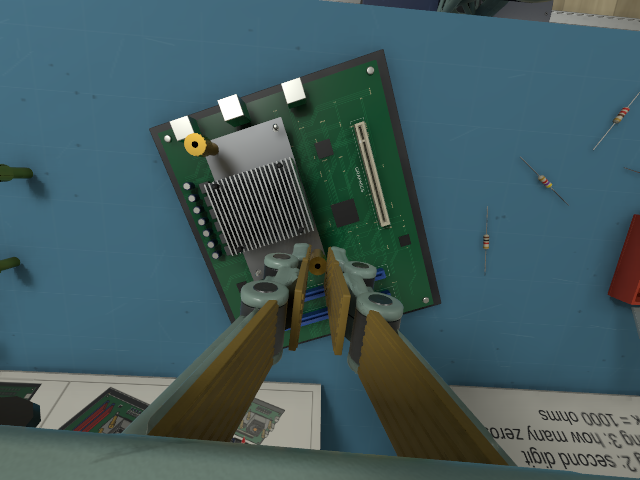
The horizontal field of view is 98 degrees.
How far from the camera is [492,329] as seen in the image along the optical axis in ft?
1.02

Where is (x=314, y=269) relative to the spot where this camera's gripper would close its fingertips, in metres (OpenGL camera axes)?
(-0.003, 0.002, -0.019)

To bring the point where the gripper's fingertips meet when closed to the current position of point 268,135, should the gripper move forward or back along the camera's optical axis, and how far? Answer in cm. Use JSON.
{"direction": "forward", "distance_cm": 2.9}

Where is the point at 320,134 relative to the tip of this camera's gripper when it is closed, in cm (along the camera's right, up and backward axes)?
(0.2, 11.7, -4.3)

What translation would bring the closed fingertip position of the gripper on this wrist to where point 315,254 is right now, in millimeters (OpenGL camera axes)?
(-2, 13, -23)

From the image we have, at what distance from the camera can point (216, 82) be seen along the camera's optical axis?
0.825 feet

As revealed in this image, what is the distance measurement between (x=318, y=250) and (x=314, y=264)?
29mm

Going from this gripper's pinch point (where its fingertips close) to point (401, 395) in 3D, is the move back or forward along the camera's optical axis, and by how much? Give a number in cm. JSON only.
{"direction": "back", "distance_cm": 11.2}

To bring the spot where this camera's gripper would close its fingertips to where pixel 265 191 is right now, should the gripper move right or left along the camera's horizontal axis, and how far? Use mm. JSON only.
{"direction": "left", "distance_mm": 41}

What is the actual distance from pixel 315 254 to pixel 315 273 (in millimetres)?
15

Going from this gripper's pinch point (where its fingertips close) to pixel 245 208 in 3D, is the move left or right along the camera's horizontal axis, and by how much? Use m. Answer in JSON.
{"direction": "left", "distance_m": 0.058}

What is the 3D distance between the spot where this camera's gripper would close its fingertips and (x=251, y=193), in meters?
0.08

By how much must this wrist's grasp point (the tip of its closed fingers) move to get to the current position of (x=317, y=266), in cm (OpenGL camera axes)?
(0.0, 0.3, -2.5)

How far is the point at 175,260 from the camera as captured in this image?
28.8 cm

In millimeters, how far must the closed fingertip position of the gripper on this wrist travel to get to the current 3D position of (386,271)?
99

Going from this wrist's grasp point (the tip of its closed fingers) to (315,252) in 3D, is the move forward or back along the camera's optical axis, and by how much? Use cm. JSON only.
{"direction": "forward", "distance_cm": 2.8}

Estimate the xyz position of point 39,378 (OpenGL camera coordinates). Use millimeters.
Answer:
(-310, -153, -306)

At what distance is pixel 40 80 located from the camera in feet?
0.82

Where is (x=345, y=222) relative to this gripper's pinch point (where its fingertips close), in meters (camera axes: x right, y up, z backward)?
(0.025, 0.041, -0.059)
